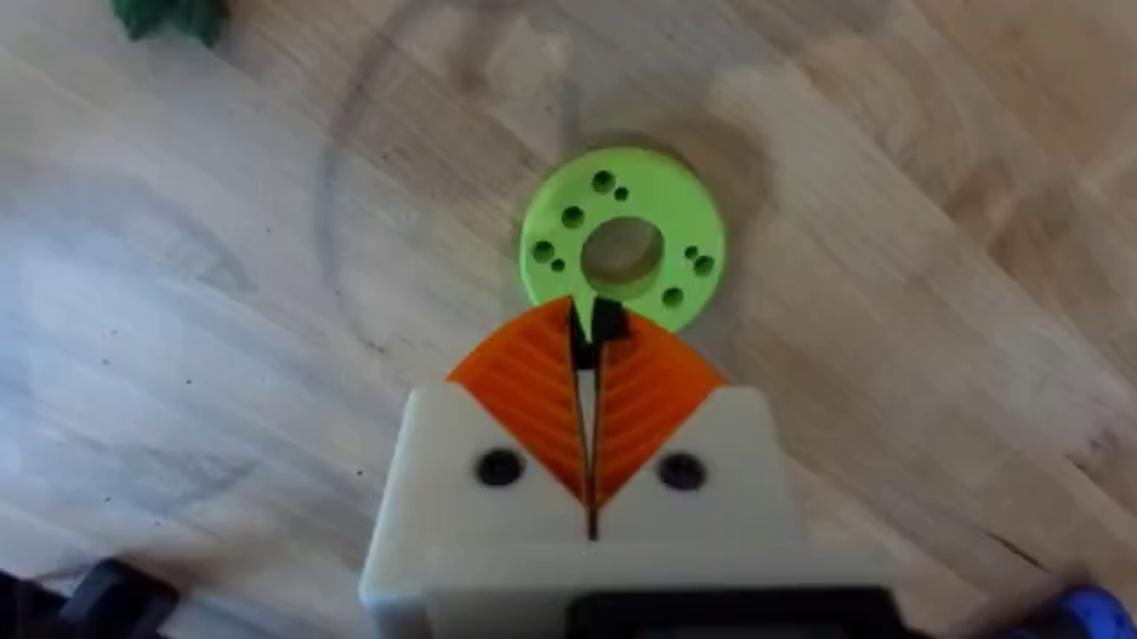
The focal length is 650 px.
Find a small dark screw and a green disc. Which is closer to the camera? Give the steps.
Small dark screw: pixel (681, 469), depth ≈ 13.7 cm
Green disc: pixel (622, 183), depth ≈ 26.7 cm
Depths: 13.7 < 26.7
Answer: small dark screw
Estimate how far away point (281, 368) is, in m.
0.308
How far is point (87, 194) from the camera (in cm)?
27.2
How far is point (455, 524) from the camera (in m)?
0.123
